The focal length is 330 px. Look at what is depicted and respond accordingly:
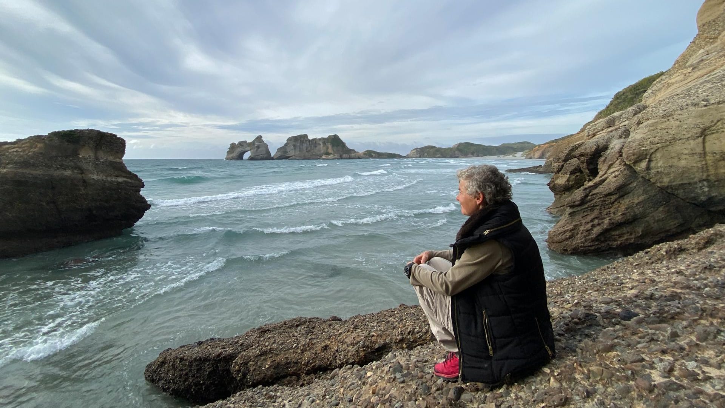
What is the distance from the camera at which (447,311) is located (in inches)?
111

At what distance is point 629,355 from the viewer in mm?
2570

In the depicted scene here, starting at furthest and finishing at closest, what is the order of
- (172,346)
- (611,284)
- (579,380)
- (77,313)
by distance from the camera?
(77,313)
(172,346)
(611,284)
(579,380)

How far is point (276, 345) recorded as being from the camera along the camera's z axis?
4.93 m

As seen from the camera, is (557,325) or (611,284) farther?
(611,284)

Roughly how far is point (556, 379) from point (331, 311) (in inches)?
212

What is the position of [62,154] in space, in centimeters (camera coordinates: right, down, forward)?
(-1175, -194, 1293)

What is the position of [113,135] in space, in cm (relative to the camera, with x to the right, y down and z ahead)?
(-1074, -295, 1428)

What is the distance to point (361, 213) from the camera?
59.8 ft

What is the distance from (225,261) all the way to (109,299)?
10.5ft

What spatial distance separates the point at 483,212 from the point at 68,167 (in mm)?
16340

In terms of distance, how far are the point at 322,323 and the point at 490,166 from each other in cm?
429

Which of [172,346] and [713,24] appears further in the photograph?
[713,24]

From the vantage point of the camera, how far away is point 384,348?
169 inches

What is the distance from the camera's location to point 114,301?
810cm

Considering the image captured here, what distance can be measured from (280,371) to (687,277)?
5339 mm

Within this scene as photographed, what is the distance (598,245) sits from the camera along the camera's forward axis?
31.4 feet

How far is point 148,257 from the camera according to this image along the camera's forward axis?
1177cm

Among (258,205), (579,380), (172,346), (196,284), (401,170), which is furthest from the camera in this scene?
(401,170)

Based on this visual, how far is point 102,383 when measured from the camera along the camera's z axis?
527cm

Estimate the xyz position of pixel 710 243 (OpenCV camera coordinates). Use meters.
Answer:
(6.23, 0.70, 5.91)

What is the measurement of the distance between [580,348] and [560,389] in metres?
0.56
